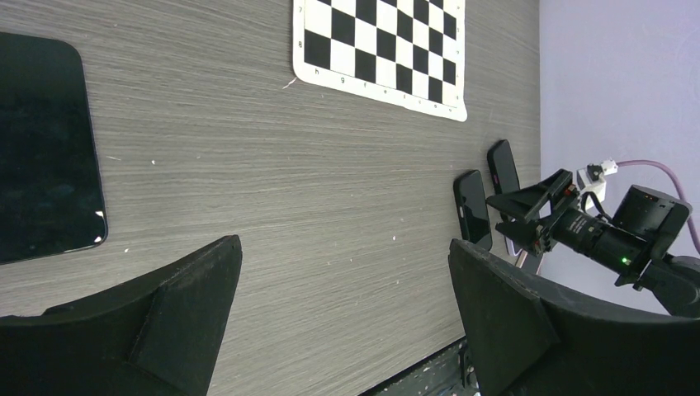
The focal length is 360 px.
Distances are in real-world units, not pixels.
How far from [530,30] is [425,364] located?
0.726m

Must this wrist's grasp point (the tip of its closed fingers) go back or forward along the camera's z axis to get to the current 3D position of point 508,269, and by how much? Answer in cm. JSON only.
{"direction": "back", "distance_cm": 4.5}

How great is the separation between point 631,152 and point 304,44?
713 millimetres

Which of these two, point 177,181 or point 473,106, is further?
point 473,106

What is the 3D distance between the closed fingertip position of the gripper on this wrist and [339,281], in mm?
285

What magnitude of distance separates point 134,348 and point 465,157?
0.590 m

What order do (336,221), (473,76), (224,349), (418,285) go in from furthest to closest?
1. (473,76)
2. (418,285)
3. (336,221)
4. (224,349)

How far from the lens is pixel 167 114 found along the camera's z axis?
29.7 cm

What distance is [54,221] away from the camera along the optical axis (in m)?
0.245

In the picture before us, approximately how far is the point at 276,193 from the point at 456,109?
0.359 m

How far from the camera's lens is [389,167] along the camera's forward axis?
477 millimetres

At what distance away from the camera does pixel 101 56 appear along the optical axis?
0.266 metres

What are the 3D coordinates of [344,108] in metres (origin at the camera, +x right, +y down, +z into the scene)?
(-0.006, -0.108, 0.425)

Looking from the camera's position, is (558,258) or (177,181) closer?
(177,181)

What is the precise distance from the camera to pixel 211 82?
320 mm

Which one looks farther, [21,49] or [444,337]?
[444,337]

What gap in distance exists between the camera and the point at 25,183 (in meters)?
0.235

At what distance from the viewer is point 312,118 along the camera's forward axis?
39.5 centimetres

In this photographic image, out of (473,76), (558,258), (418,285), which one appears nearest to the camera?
(418,285)

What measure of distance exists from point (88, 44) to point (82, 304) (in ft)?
0.867

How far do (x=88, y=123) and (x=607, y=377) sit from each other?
0.319 m

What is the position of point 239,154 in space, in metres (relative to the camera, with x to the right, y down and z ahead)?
(-0.105, -0.042, 0.339)

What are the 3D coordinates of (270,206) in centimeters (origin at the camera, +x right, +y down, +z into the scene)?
(-8.1, 0.8, 36.1)

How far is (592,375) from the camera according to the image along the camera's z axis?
63 millimetres

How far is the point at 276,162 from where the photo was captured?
36.6 cm

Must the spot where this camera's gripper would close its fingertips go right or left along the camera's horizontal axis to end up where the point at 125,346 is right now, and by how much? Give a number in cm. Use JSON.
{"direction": "left", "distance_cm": 4.3}

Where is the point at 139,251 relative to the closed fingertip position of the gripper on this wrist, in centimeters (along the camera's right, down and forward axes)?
(-16.6, 2.4, 13.5)
